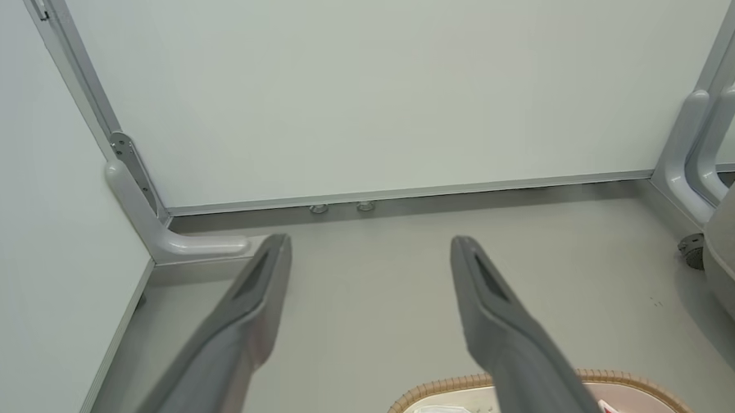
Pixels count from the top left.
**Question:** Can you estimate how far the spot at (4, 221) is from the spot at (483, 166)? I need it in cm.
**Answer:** 67.3 centimeters

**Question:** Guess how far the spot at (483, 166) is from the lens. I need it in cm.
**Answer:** 73.5 centimeters

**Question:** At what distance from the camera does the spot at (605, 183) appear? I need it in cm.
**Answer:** 86.3 centimeters

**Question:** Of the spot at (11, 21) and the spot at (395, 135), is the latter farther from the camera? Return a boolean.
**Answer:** True

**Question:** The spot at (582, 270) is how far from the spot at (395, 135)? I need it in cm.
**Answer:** 39.2 centimeters

